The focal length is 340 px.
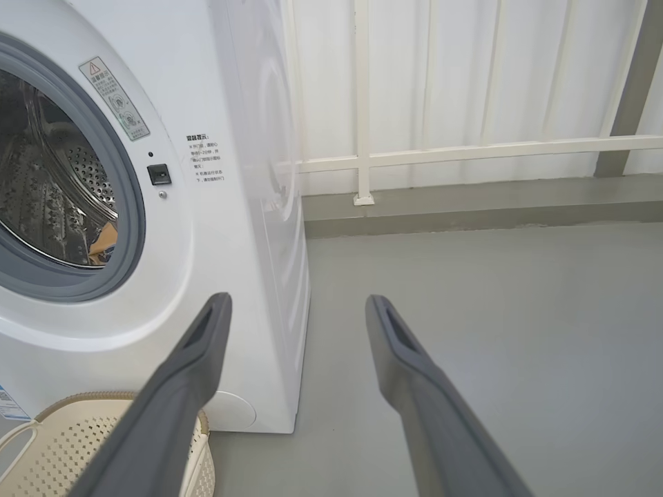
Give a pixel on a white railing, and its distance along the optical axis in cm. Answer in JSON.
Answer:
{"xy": [466, 152], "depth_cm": 110.1}

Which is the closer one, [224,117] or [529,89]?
[224,117]

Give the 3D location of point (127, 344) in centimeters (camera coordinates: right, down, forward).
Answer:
(-28.1, 13.3, 43.3)

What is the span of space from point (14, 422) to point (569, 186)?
1.61 m

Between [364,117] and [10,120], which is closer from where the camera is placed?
[10,120]

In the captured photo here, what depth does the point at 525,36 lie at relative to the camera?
988 mm

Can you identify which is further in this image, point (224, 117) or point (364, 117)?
point (364, 117)

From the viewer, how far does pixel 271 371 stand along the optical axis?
44.4 centimetres

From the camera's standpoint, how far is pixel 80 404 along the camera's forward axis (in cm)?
46.4

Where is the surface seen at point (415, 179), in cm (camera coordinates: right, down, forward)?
(28.2, -23.4, 120.3)

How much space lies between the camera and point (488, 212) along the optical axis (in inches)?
43.69

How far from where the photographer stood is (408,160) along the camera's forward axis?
1.10 m

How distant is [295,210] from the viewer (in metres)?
0.64

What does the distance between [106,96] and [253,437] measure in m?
0.52

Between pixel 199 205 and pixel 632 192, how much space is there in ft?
4.36

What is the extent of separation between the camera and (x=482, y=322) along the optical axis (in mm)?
762

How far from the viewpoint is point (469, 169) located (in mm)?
1200

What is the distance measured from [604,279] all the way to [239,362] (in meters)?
0.88
